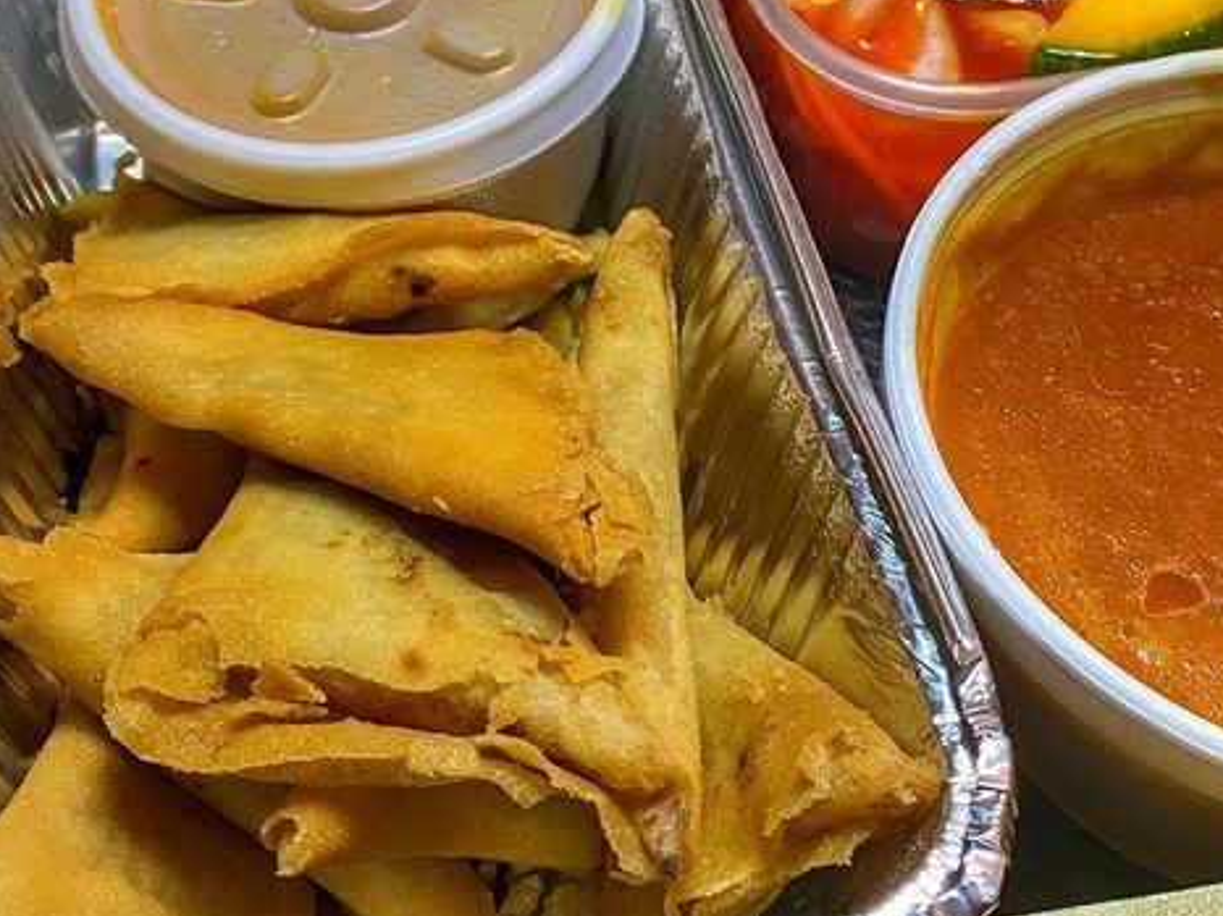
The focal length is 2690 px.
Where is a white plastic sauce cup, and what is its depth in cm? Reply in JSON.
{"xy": [381, 166], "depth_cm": 33.0}
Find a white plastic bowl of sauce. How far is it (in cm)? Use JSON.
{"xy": [355, 9], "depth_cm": 35.0}
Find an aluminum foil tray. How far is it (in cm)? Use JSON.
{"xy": [19, 431], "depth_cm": 32.3}
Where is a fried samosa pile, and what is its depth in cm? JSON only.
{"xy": [381, 639], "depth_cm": 27.7}
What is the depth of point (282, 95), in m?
0.338
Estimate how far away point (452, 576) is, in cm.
28.7
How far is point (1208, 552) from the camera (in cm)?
30.7
